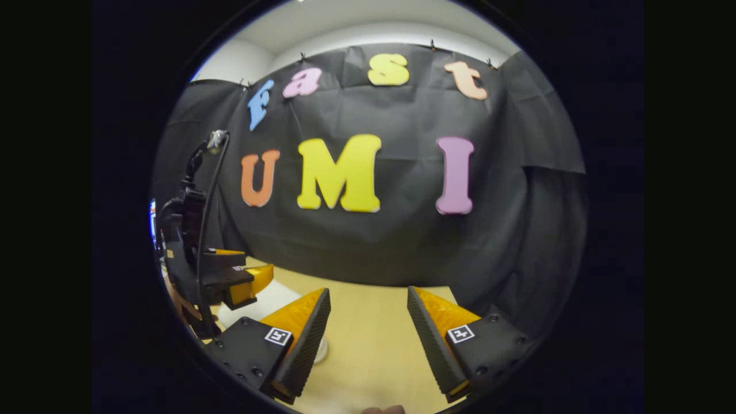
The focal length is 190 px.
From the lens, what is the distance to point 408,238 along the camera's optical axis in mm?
758

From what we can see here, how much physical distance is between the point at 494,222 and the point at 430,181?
0.35 metres

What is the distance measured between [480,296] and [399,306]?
1.516 feet

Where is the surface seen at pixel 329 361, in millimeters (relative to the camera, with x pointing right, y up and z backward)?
(-101, -426, -377)

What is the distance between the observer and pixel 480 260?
0.71 meters

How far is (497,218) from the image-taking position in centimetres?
67.3

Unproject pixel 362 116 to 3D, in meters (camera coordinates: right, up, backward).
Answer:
(-0.015, 0.533, -0.699)

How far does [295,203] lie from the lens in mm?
838

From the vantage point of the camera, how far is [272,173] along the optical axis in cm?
85.3

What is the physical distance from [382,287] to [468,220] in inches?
19.86

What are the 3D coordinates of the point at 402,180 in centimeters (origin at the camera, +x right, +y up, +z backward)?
(14.5, 19.6, -71.9)

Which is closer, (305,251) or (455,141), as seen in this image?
(455,141)

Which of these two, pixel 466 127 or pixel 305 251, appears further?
pixel 305 251

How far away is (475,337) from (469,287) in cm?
86.1

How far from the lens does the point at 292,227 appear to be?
2.838 ft

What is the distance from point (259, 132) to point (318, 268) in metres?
0.92

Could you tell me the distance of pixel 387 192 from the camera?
0.74 meters

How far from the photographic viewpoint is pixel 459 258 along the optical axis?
739 mm

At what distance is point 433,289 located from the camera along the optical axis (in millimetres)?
776

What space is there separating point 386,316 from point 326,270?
0.40 metres
